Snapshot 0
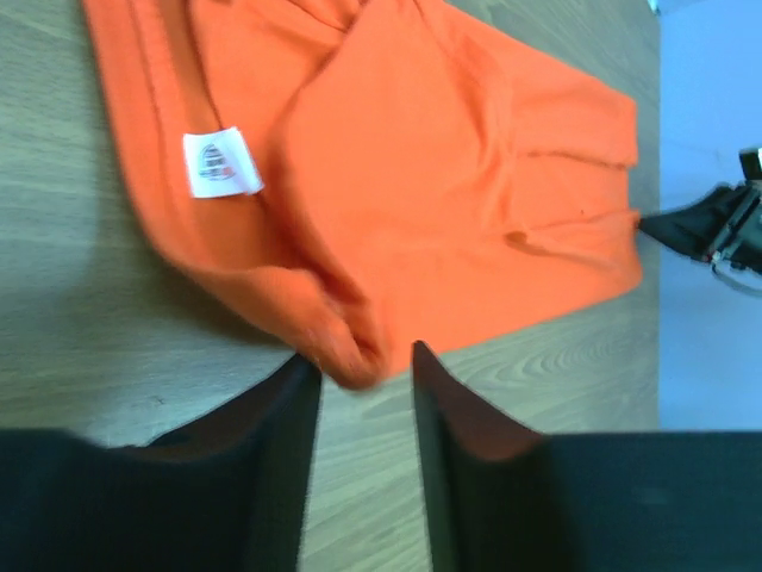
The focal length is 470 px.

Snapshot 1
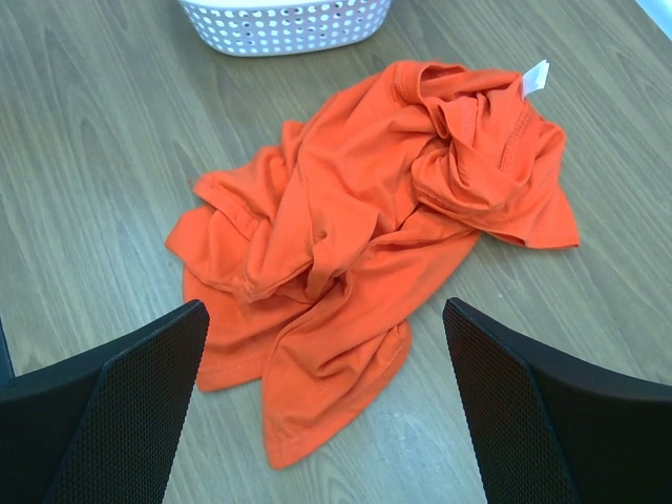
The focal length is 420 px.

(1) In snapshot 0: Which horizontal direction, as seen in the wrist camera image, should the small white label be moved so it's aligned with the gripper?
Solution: right
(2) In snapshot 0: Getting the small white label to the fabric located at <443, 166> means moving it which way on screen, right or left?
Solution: right
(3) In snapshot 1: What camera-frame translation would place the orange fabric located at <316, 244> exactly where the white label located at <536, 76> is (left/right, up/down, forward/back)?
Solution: 17.3 cm to the right, then 13.6 cm up, then 5.5 cm forward
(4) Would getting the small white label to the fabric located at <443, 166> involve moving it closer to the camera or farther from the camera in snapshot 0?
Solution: farther
